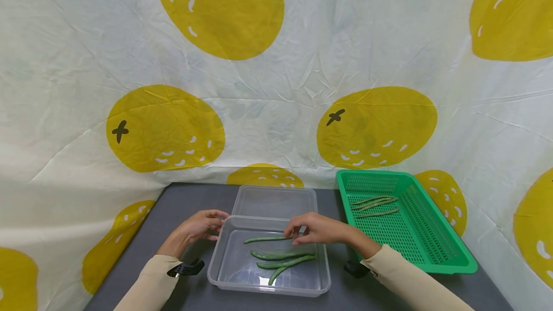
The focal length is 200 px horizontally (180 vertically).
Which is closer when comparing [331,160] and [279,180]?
[331,160]

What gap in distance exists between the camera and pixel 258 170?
74.3 cm

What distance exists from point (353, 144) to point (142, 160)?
0.664 m

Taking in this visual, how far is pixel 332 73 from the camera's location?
0.506 meters

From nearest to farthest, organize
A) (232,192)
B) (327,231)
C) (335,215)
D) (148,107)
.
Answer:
(327,231), (148,107), (335,215), (232,192)

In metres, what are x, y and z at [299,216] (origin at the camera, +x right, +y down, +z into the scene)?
(0.055, 0.161, 0.485)

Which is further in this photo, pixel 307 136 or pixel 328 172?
pixel 328 172

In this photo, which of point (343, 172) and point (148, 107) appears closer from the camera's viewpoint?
point (148, 107)

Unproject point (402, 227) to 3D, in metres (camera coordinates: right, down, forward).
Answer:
(0.397, 0.253, 0.654)

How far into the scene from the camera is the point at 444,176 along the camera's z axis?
2.193 feet

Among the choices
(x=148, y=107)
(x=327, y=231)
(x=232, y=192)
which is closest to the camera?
(x=327, y=231)

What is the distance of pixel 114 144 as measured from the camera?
0.514m

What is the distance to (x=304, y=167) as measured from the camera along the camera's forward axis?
2.366 ft

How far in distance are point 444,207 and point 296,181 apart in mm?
503

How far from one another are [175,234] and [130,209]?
0.774 ft

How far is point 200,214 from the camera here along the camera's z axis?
0.545 metres

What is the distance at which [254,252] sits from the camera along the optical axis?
57.9 centimetres

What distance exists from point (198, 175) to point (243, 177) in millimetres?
167

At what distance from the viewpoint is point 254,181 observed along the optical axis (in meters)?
0.782

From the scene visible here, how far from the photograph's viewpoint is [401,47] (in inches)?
17.87

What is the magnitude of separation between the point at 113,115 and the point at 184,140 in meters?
0.200

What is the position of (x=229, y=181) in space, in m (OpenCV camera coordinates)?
(-0.182, 0.112, 0.790)

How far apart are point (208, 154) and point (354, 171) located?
503 millimetres
